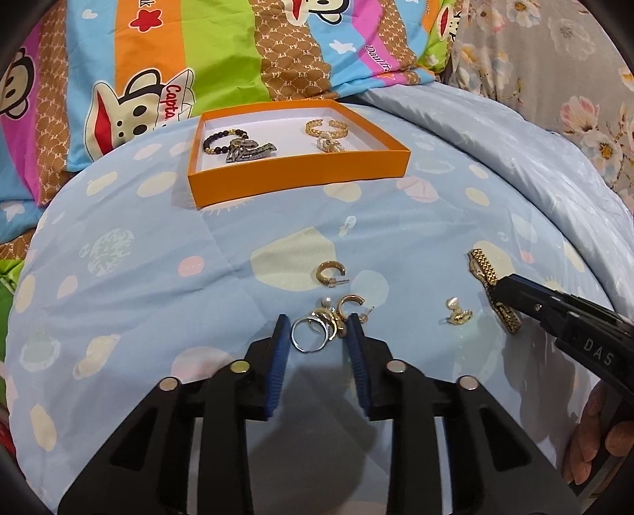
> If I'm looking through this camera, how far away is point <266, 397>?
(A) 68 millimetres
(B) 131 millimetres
(A)
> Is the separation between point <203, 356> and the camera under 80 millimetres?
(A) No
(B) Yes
(A)
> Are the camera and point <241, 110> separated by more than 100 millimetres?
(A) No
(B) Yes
(B)
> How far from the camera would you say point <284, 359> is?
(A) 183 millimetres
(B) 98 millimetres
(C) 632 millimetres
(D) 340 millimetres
(B)
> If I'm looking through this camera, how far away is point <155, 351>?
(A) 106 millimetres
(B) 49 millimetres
(A)
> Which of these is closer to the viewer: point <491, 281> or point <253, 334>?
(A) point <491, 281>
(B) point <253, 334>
(B)
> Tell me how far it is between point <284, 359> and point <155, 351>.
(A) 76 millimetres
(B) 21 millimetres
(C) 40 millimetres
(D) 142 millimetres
(A)
